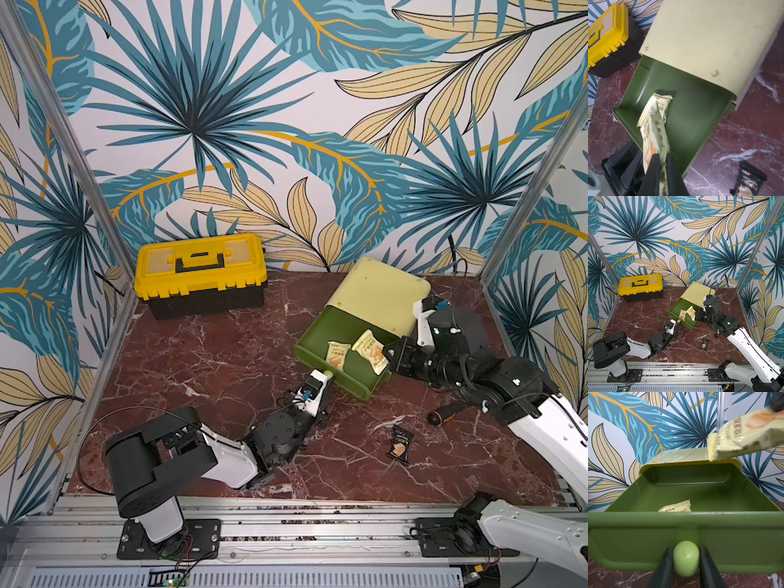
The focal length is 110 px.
Q1. From the viewpoint of this shot, is point (781,64) under 0.17 metres away?
A1. no

Q2. From the viewpoint of this shot, is point (622,10) under 0.25 metres away?
A2. no

Q3. From the viewpoint of this shot, is point (628,22) under 0.2 metres away?
A3. no

Q4. From the viewpoint of this shot, is point (627,94) under 0.11 metres away?
A4. no

Q5. From the viewpoint of this shot, is point (626,180) under 0.13 metres away?
A5. no

Q6. From the viewpoint of this shot, is point (719,148) under 0.21 metres away?
A6. no

Q7. Length of the straight line joining point (781,64) and point (627,94), in m?
A7. 0.396 metres

